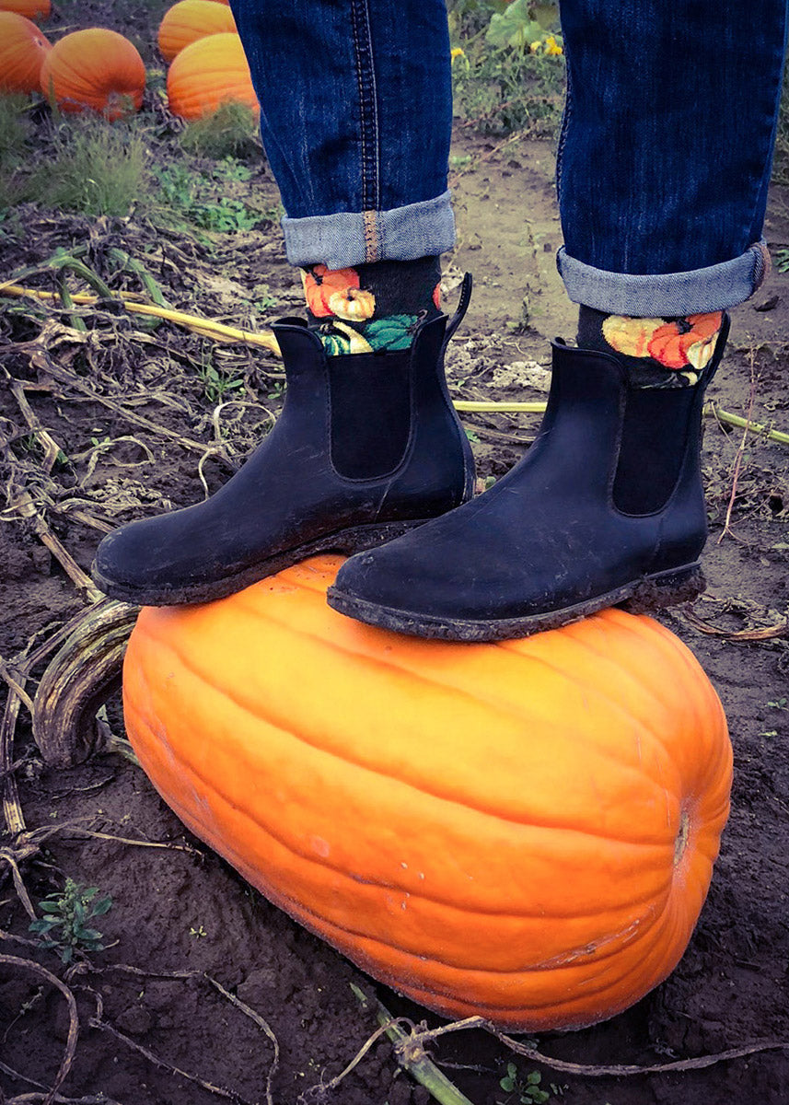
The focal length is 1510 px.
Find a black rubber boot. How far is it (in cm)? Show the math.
Location: (557, 518)
Endpoints: (375, 624), (726, 332)
Size in the image = √((726 − 375)² + (624 − 332)²) = 457 px
Physical size ≈ 33.9 cm
Depth = focal length × physical size ÷ size in the image = 1510 × 33.9 ÷ 457 = 112.0 cm
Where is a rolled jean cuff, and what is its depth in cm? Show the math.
Location: (667, 285)
Endpoints: (567, 292), (763, 278)
Size in the image = √((763 − 567)² + (292 − 278)²) = 196 px
Physical size ≈ 13.8 cm
Depth = focal length × physical size ÷ size in the image = 1510 × 13.8 ÷ 196 = 106.3 cm
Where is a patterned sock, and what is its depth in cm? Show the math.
Location: (653, 344)
Endpoints: (578, 333), (713, 353)
Size in the image = √((713 − 578)² + (353 − 333)²) = 136 px
Physical size ≈ 9.8 cm
Depth = focal length × physical size ÷ size in the image = 1510 × 9.8 ÷ 136 = 108.8 cm
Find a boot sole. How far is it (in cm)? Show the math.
Location: (533, 623)
Endpoints: (337, 610), (701, 590)
Size in the image = √((701 − 337)² + (610 − 590)²) = 365 px
Physical size ≈ 26.5 cm
Depth = focal length × physical size ÷ size in the image = 1510 × 26.5 ÷ 365 = 109.6 cm
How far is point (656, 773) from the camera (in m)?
1.064
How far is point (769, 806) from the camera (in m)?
1.278
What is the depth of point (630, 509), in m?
1.135
